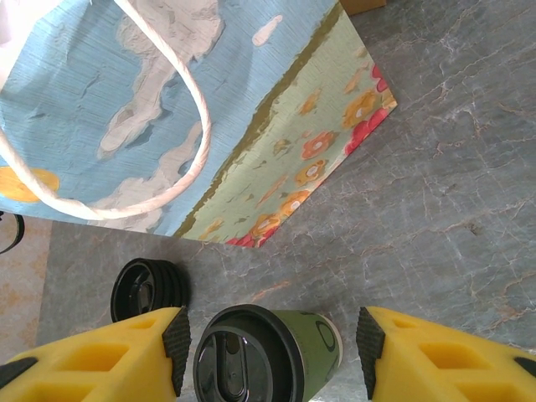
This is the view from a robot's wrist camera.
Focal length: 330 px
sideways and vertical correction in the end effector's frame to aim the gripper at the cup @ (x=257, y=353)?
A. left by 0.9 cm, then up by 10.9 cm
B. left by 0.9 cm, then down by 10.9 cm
B.

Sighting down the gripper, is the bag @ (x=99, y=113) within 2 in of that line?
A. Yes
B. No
B.

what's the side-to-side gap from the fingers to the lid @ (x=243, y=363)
Left by 1.9 cm.

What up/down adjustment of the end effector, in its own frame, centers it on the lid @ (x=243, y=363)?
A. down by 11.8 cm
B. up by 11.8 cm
A.

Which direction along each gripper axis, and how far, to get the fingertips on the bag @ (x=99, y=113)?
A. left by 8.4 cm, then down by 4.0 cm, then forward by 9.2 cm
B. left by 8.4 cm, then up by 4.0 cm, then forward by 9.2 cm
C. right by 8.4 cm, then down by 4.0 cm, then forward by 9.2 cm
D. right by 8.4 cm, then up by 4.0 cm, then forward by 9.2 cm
B.

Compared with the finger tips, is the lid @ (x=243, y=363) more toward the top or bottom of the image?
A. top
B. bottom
B.

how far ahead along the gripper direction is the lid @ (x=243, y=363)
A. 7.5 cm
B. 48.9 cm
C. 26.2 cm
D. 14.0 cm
A.

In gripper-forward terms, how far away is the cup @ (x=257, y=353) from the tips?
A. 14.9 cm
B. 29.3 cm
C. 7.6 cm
C.

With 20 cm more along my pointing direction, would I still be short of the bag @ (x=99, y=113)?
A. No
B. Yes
A.

